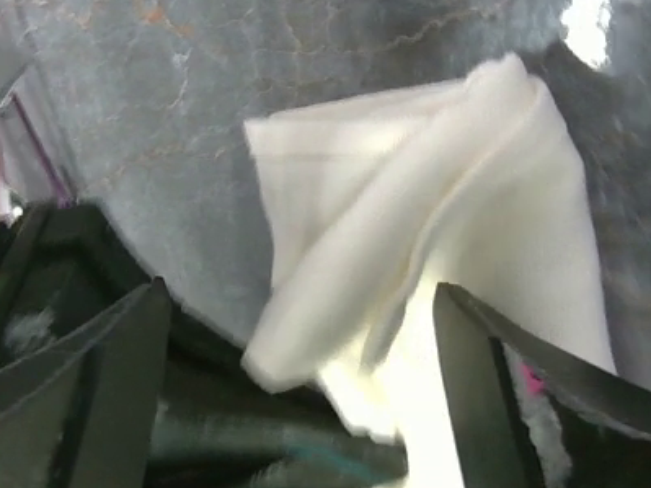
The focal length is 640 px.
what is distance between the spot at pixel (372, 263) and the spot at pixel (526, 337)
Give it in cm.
Just about 4.1 cm.
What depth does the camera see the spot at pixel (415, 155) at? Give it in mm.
It's about 136 mm away.
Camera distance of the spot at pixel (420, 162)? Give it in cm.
It's 13.5 cm away.
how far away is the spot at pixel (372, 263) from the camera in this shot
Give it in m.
The camera is 0.141 m from the spot at pixel (372, 263).
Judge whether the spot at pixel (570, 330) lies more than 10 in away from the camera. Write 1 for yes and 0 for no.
0
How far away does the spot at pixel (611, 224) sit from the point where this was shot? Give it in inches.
It's 5.6 in away.
